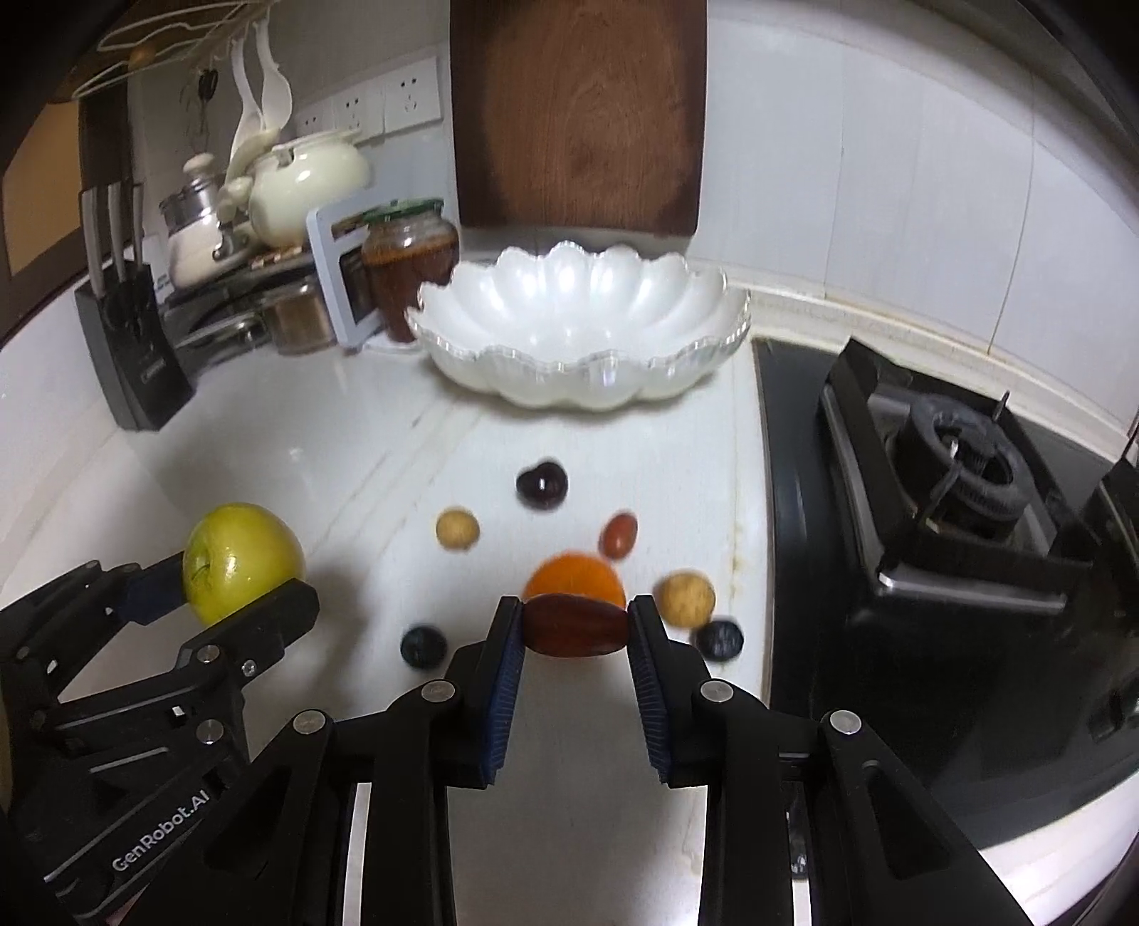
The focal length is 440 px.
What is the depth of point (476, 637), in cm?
19.4
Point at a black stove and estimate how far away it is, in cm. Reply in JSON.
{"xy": [947, 513], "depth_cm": 20.4}
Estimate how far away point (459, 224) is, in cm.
45.9
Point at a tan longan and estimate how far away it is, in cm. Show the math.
Position in the image: (457, 529)
Edges: (435, 529), (480, 529)
Apparent size = 480 - 435 = 45 px
True size ≈ 2.4 cm
Distance from the camera = focal length × true size / apparent size = 440 × 2.4 / 45 = 23.5 cm
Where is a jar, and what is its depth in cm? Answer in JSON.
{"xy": [405, 263], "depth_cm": 35.2}
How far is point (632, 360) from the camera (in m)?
0.238
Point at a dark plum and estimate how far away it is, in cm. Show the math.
Position in the image: (538, 486)
Edges: (520, 499), (567, 476)
Apparent size = √((567 - 520)² + (499 - 476)²) = 52 px
True size ≈ 2.9 cm
Distance from the camera = focal length × true size / apparent size = 440 × 2.9 / 52 = 24.5 cm
